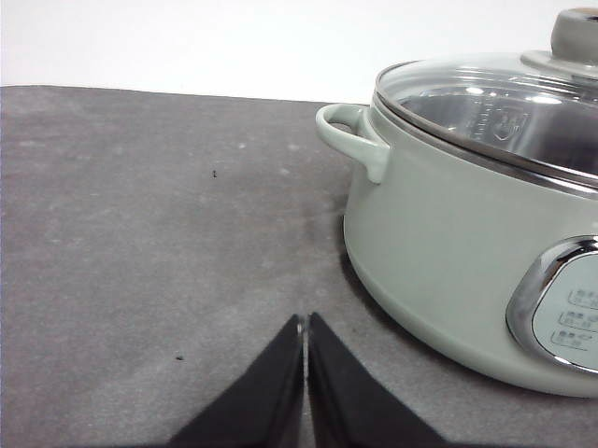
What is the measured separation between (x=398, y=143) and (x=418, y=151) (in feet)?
0.050

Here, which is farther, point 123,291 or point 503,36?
point 503,36

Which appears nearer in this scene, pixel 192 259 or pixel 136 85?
pixel 192 259

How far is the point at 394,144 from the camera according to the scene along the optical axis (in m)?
0.236

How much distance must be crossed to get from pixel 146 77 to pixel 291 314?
545mm

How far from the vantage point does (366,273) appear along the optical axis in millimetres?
282

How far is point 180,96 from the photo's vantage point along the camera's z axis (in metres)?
0.683

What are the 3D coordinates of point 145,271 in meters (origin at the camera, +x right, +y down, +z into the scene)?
(-0.124, 0.036, 0.318)

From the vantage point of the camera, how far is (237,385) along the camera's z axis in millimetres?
87

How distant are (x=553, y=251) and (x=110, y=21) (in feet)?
2.209

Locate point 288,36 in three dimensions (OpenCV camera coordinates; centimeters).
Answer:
(-3.6, -29.5, 67.3)

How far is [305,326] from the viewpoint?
12.4 centimetres

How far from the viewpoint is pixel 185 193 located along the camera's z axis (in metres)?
0.421

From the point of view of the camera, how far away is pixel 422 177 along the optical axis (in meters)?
0.221

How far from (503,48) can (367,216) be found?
61.5 centimetres

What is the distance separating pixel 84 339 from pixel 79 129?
0.362 metres

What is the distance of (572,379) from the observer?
0.217m

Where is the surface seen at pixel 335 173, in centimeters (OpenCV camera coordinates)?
(2.9, -5.9, 49.5)

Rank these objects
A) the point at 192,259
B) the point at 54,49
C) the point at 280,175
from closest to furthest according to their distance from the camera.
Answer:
the point at 192,259 → the point at 280,175 → the point at 54,49

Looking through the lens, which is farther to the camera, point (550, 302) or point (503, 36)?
point (503, 36)

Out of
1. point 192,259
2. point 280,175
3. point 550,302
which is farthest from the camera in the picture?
point 280,175

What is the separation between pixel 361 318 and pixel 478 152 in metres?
0.147

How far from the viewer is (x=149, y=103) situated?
64.2 centimetres
